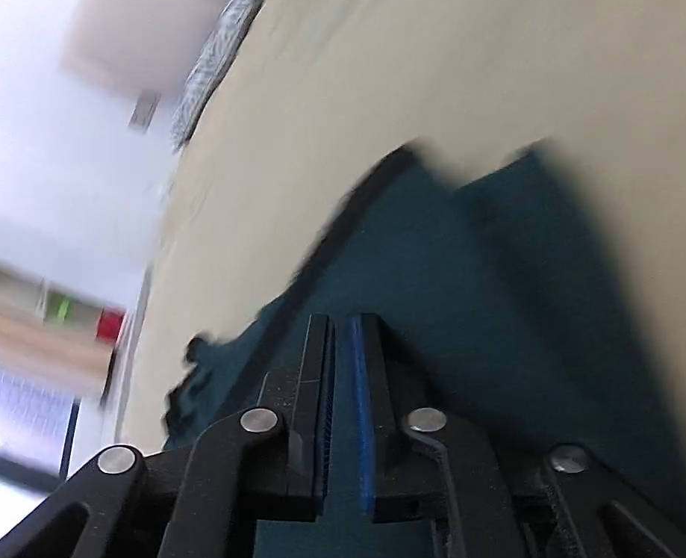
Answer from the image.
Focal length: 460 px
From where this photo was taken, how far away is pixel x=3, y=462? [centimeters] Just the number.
185.5
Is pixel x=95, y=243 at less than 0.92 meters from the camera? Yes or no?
No
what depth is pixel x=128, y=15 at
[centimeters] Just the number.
131.9
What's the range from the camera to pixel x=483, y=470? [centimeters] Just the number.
6.9
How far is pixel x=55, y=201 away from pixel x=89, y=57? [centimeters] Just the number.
76.0
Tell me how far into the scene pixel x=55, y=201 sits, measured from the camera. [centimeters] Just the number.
187.3
